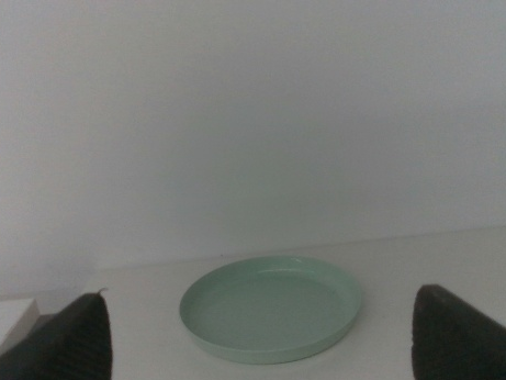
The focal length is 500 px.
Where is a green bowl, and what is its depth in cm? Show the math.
Pixel: (272, 306)
Edges: (179, 310), (359, 310)
Size in pixels = 359 - 179 = 180 px
Actual size ≈ 18.8 cm
Depth = focal length × actual size / size in pixels = 500 × 18.8 / 180 = 52.2 cm
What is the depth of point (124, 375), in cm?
45.5
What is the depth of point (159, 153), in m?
0.62
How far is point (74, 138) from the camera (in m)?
0.61
